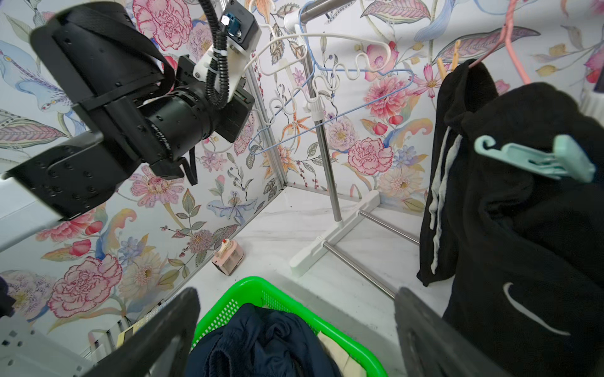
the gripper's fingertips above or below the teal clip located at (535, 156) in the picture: below
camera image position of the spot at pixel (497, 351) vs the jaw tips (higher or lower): lower
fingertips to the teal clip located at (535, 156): 7 in
